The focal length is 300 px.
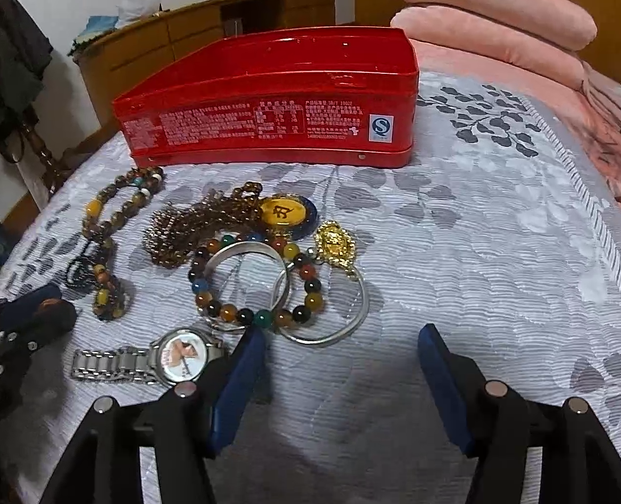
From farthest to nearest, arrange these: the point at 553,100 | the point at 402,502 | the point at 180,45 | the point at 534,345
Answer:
the point at 180,45, the point at 553,100, the point at 534,345, the point at 402,502

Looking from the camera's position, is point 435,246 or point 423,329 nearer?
point 423,329

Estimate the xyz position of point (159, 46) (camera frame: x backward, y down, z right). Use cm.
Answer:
(-114.9, -106.0, -82.1)

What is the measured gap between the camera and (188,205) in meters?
0.19

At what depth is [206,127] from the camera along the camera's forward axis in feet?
0.65

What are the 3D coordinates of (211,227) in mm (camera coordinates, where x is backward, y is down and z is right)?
(-163, -14, -56)

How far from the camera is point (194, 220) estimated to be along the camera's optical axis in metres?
0.16

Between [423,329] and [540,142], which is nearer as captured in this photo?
[423,329]

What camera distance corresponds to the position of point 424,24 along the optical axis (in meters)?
0.65

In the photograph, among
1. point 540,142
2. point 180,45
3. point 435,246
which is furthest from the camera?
point 180,45

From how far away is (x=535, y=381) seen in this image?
9.3 cm

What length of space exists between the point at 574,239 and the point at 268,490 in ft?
0.71

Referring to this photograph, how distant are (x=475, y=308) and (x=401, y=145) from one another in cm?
11.5

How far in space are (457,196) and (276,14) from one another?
7.662ft

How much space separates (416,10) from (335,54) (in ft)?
2.13

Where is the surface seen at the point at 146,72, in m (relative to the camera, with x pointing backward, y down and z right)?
(-1.176, -0.918, -0.875)

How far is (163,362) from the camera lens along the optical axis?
0.11 meters

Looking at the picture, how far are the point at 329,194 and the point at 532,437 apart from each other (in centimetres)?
16.3

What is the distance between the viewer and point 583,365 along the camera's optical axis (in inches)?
3.54

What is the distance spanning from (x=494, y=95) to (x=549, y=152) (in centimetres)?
14.0

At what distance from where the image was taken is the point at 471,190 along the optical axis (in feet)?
0.57

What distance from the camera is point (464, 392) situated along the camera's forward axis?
66mm

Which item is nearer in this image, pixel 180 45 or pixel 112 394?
pixel 112 394
